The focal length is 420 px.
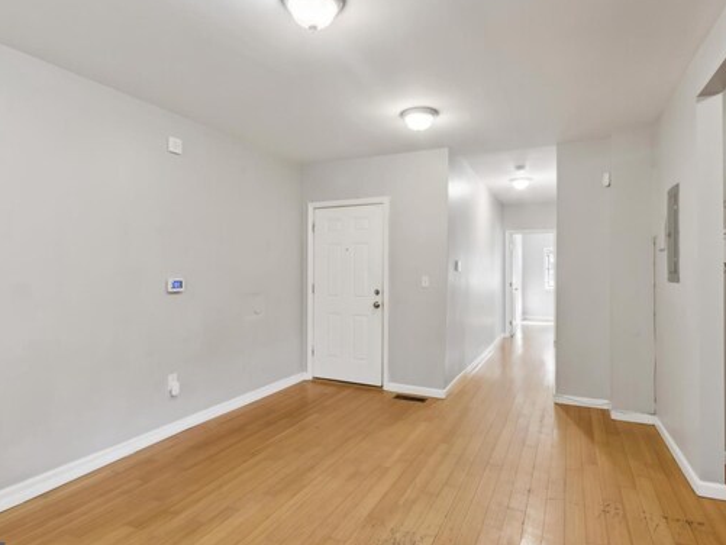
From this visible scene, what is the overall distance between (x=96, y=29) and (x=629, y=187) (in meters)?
4.09

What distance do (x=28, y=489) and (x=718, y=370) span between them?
3.99 m

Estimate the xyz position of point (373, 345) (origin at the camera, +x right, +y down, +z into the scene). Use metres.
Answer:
(0.12, 0.81, 4.70)

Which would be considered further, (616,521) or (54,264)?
(54,264)

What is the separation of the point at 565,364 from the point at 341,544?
296cm

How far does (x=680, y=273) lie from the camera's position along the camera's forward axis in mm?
2788

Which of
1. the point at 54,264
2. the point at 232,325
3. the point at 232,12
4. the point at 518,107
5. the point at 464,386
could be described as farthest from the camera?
the point at 464,386

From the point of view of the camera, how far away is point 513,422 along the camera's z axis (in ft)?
12.0

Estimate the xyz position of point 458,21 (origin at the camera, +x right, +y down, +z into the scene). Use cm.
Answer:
(49, -128, 214)

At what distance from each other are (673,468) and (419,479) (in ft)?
5.53

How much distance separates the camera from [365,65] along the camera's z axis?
8.61 feet

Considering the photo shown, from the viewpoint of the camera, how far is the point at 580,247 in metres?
4.07

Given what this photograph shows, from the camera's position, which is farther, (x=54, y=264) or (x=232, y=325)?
(x=232, y=325)

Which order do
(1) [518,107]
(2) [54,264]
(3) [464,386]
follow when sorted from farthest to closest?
(3) [464,386] > (1) [518,107] > (2) [54,264]

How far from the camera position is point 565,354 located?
4125 millimetres

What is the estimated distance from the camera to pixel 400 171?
4552 millimetres

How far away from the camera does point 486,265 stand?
654 centimetres

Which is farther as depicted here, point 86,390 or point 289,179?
point 289,179

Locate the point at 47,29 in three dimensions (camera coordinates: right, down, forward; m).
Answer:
(-1.67, -1.29, 2.25)

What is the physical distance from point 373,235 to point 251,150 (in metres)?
1.55

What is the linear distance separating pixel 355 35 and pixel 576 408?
3734mm

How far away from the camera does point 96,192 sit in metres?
2.87

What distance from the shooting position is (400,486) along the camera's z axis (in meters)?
2.60
